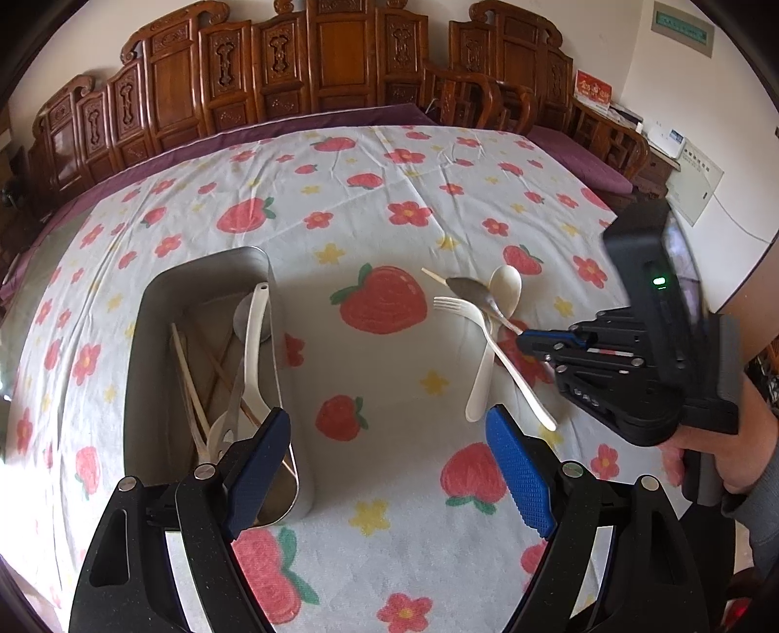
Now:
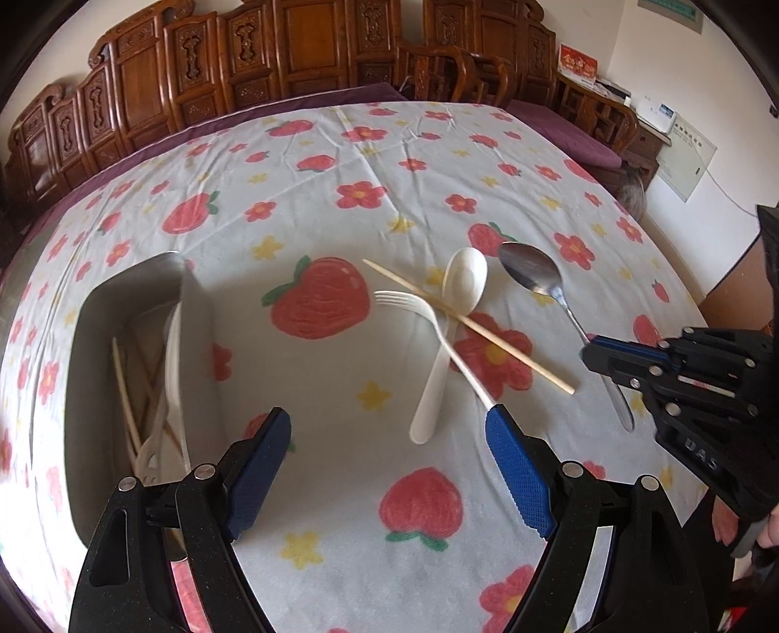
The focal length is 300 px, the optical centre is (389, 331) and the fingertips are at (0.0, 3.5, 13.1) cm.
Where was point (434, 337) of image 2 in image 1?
[481, 337]
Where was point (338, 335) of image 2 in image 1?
[402, 332]
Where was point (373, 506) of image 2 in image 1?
[435, 475]
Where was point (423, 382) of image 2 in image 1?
[474, 373]
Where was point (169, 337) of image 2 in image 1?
[248, 323]
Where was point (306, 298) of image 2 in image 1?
[371, 300]
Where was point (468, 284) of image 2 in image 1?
[506, 295]
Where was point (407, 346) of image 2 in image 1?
[459, 343]
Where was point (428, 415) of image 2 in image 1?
[479, 399]
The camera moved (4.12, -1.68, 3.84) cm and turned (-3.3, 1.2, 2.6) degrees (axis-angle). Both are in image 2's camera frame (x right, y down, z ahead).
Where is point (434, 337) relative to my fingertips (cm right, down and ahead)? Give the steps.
In image 1: (481, 337)
Lens distortion: too large to triangulate
Depth ≈ 21.4 cm
Right of the camera = (x - centre x) × depth / focal length = (434 - 389) × 21.4 / 300 = 3.2 cm
Down from the camera = (y - centre y) × depth / focal length = (337 - 331) × 21.4 / 300 = 0.4 cm
From the fingertips = (right, down, depth) - fingertips = (3.2, 0.4, 21.4) - (0.0, 3.5, 13.1) = (3.2, -3.1, 8.3) cm
Between the fingers? no
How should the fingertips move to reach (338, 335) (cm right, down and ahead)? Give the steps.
In image 1: (402, 332)
Lens distortion: small
With the camera's turn undone = (402, 332) rotated by (3.3, -1.2, -2.6) degrees = (395, 314)
Disparity in x = 395 - 338 = 57 px
Pixels from centre = 395 - 389 = 6 px
Depth = (focal length × move right - pixels from centre × move ahead) / disparity = (300 × 4.12 - 6 × 3.84) / 57 = (1236 - 23.04) / 57 = 1212.96 / 57 = 21.3 cm
Right of the camera = (x - centre x) × depth / focal length = (338 - 389) × 21.3 / 300 = -3.6 cm
Down from the camera = (y - centre y) × depth / focal length = (335 - 331) × 21.3 / 300 = 0.3 cm
From the fingertips = (right, down, depth) - fingertips = (-3.6, 0.3, 21.3) - (0.0, 3.5, 13.1) = (-3.6, -3.2, 8.2) cm
Between the fingers? no
